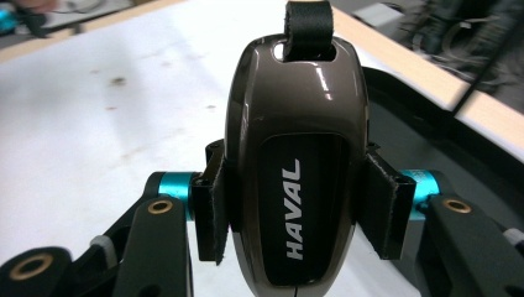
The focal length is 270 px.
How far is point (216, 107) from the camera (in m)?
0.35
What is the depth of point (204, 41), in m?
0.45
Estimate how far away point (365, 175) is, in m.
0.09
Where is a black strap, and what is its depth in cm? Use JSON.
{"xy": [308, 30], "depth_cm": 7.2}
